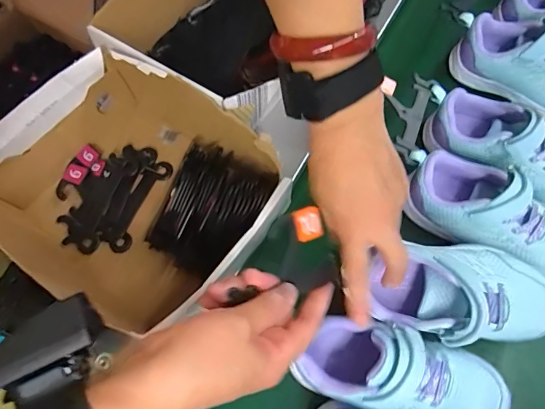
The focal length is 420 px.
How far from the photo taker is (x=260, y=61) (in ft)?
1.556

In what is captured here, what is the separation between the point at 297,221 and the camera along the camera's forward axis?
0.978 ft

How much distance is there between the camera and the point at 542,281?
0.349 meters

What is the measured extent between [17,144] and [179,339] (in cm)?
27.4

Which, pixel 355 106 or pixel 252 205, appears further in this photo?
pixel 252 205

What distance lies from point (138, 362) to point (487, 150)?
14.39 inches

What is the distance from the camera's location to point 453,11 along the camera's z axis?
46.6 centimetres

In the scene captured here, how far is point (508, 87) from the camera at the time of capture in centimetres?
46.9

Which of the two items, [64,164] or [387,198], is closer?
[387,198]

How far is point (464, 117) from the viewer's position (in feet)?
1.523

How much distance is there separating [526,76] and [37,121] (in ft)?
1.674

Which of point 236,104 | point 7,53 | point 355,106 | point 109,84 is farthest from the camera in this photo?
point 7,53

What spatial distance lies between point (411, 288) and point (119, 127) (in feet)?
1.148

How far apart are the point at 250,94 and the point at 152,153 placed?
0.449 feet

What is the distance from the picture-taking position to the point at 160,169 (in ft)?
1.512

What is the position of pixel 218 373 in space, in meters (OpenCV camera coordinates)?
(-0.029, 0.094, 0.241)

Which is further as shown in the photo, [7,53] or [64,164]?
[7,53]

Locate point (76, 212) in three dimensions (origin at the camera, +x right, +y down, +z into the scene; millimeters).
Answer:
(-197, 7, 447)

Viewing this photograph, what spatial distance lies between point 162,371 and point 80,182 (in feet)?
0.929

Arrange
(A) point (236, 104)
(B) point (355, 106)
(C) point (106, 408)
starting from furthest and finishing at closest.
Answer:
(A) point (236, 104), (B) point (355, 106), (C) point (106, 408)

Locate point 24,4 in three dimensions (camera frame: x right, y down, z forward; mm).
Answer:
(-681, -554, 1221)

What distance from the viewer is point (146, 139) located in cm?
48.3

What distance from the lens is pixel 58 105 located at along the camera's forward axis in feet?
1.384
